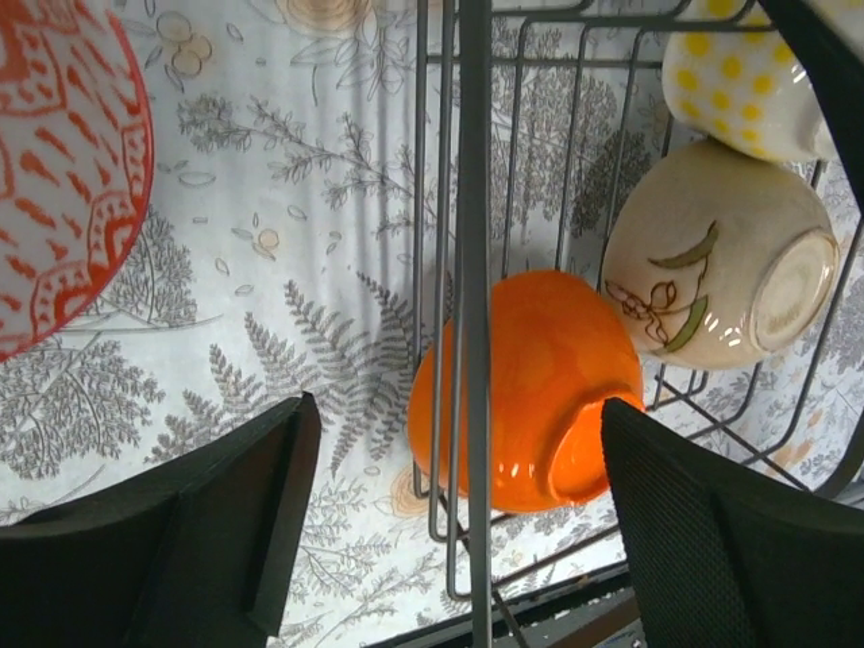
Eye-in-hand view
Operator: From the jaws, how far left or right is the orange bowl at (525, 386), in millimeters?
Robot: 25 mm to the right
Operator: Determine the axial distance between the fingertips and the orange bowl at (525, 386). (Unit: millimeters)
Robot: 42 mm
